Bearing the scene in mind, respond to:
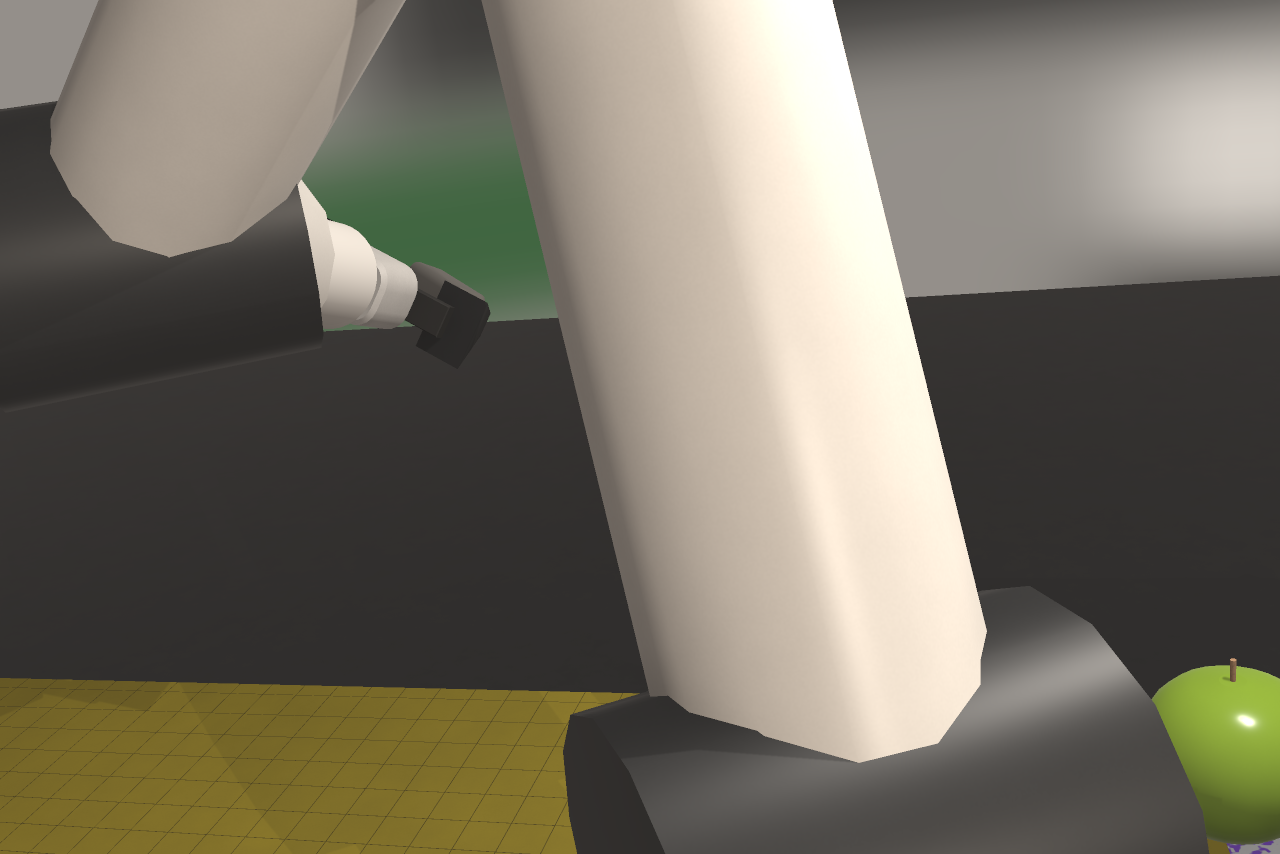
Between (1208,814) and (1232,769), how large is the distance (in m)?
0.024

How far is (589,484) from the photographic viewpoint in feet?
11.902

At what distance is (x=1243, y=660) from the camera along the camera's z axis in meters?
2.392

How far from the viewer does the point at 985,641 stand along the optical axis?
30.9 cm

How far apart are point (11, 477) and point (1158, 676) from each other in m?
3.537

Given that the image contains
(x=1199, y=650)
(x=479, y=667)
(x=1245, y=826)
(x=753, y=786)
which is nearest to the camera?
(x=753, y=786)

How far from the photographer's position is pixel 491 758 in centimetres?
74.3

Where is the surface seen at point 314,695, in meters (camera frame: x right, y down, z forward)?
(-0.201, 0.166, 0.837)

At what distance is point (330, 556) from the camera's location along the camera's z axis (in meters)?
3.378

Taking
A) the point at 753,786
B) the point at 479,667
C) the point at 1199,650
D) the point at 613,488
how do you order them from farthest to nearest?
1. the point at 479,667
2. the point at 1199,650
3. the point at 613,488
4. the point at 753,786

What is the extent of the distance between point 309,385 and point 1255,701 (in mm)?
4627

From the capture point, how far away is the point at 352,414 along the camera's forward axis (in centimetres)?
453.2

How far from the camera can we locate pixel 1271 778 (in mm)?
562

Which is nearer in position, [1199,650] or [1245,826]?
[1245,826]

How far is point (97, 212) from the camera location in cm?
44.4

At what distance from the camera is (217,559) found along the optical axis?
345.4 cm

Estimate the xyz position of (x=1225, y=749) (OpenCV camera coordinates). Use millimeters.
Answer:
(245, 135, 567)

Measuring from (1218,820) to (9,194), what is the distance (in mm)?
528

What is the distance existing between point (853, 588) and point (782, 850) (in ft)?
0.180

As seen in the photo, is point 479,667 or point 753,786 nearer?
point 753,786

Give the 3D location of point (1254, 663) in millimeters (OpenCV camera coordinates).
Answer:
(1080, 415, 2378)

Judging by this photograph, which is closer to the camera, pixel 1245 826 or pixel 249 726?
pixel 1245 826

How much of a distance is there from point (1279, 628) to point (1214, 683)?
211.7 cm
